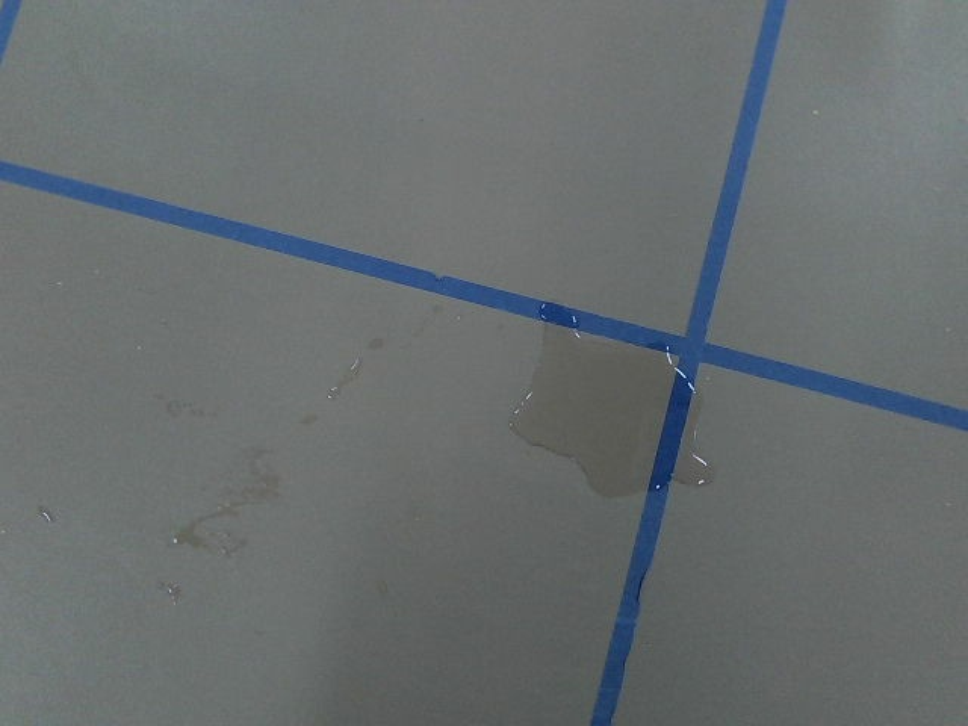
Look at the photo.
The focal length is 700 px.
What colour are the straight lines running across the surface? The straight lines are blue.
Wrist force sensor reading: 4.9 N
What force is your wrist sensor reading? My wrist force sensor is reading 4.9 N.
What's the actual width across the puddle seen at [605, 425]? About 6.8 centimetres.
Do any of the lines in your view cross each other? Yes, two of the lines cross each other.
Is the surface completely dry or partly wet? The surface is partly wet, with clear liquid spilled on it.
